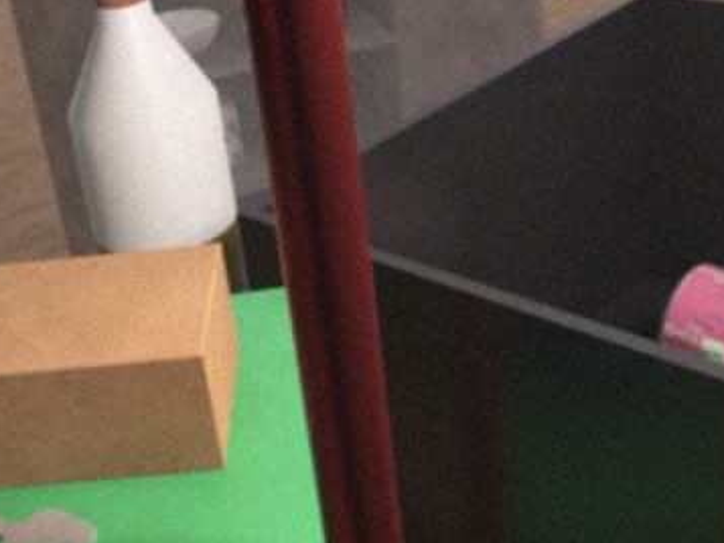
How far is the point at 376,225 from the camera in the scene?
26.89 inches

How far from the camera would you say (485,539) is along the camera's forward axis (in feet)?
1.936

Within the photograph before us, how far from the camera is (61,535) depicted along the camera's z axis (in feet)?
1.251

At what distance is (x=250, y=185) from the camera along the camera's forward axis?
237.0 centimetres

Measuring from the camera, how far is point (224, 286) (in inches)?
17.55

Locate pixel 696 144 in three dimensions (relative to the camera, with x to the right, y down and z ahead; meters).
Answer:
(0.228, -0.087, 0.863)

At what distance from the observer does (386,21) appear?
232.3 centimetres

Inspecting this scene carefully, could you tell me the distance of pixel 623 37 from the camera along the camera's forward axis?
82.7cm

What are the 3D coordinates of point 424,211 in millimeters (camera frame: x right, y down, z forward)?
(36, -34, 713)

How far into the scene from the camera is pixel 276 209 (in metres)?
0.291

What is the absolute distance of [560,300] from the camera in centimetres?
85.6
